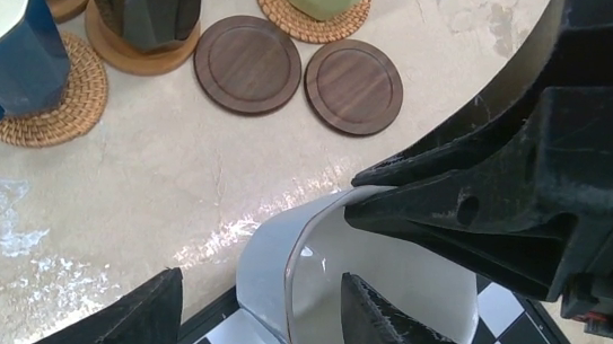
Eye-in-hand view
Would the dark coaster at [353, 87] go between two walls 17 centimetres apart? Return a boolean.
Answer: true
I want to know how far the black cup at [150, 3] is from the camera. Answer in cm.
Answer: Close to 27.3 centimetres.
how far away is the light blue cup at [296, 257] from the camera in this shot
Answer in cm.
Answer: I'd say 15.0 centimetres.
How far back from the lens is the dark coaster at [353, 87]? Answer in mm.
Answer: I'd estimate 381 millimetres.
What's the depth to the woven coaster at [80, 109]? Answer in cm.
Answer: Approximately 33.0 centimetres.
